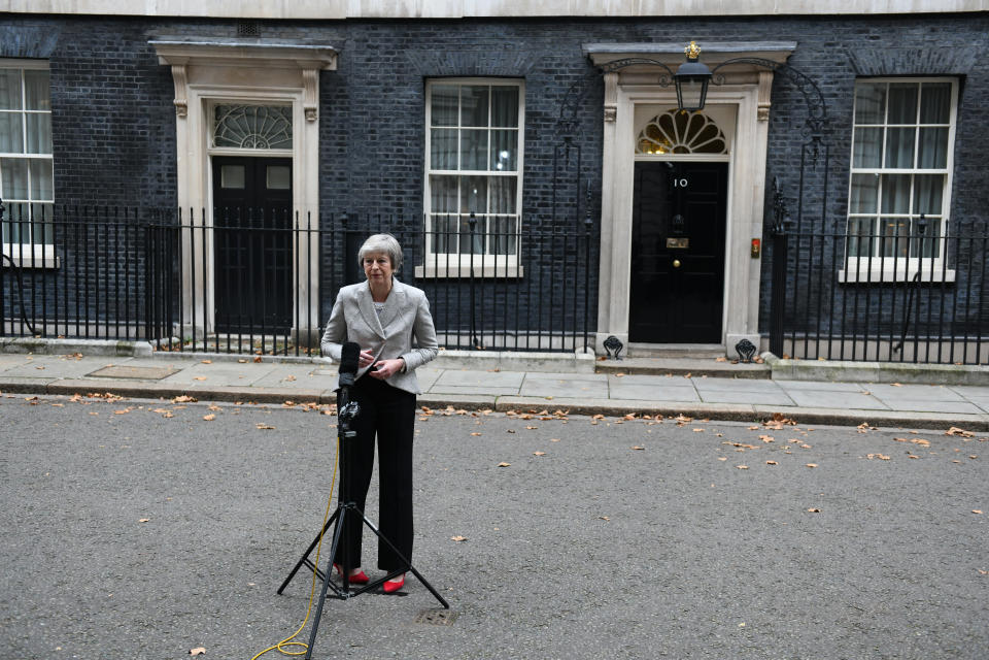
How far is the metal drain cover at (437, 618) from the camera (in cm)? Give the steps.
Edge pixels: (418, 614), (457, 618)
Physical size ~ 17.9 cm
Size in the image = sqrt((457 - 418)**2 + (618 - 614)**2) = 39 px
Focal length ~ 930 px
Depth = focal length * physical size / size in the image = 930 * 17.9 / 39 = 426.8 cm
